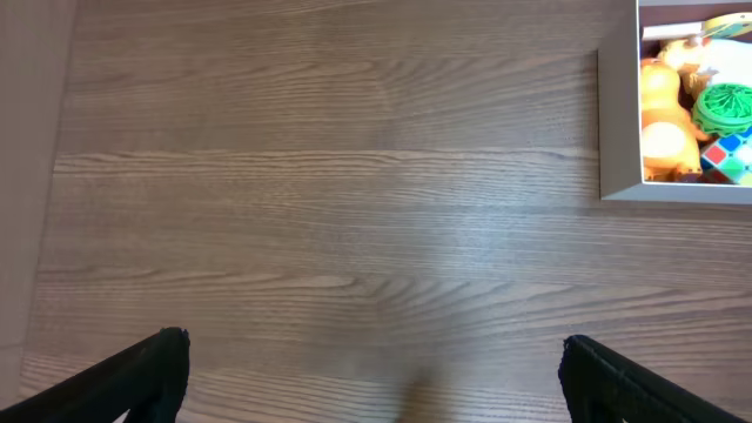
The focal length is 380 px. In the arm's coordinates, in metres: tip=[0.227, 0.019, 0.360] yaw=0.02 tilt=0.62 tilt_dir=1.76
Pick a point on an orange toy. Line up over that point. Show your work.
Orange toy: at (670, 136)
Spot straight below the gripper: (413, 287)
Error right in the image ≈ 0.259 m
Error up in the image ≈ 0.154 m
Image right, in the arm's axes = (cos(yaw), sin(yaw)) = (cos(0.02), sin(0.02)) = (1.000, 0.020)
Image up, in the arm's axes = (-sin(yaw), cos(yaw)) = (-0.020, 1.000)
Move = error right × image right + error up × image up = 0.259 × (1.000, 0.020) + 0.154 × (-0.020, 1.000) = (0.256, 0.159) m
New position = tip + move = (0.227, 0.019) + (0.256, 0.159) = (0.483, 0.178) m
Length of the move = √(0.256² + 0.159²) = 0.301 m
Already lined up (within 0.02 m)? 0.301 ≥ 0.02, so no
